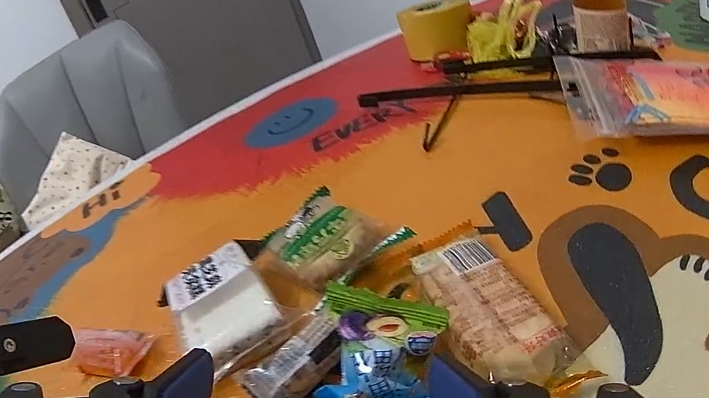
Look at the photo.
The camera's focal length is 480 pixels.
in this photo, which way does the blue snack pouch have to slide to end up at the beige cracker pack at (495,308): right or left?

Right.

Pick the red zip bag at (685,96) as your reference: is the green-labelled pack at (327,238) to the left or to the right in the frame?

Left.

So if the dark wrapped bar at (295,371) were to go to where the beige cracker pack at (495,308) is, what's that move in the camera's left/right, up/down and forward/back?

Right 0.078m, up 0.028m, back 0.017m.

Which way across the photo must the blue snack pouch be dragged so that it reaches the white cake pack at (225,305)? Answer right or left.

Left.

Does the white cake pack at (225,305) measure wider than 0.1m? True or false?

False.

